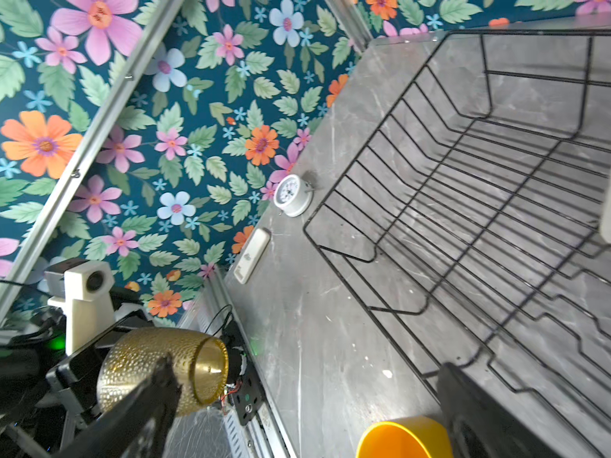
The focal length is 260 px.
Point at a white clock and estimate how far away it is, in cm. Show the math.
Position in the image: (293, 194)
Opposite edges: (282, 209), (305, 181)
Size in the image = √((305 - 282)² + (209 - 181)²) = 36 px
Real size ≈ 8.0 cm
Depth = focal length · real size / size in the image = 260 · 8.0 / 36 = 57.8 cm
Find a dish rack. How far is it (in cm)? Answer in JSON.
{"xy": [457, 238], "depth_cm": 35.1}
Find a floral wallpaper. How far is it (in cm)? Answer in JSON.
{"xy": [18, 67], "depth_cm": 45.8}
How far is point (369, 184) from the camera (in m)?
0.512
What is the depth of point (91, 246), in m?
0.625
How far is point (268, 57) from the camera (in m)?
0.650
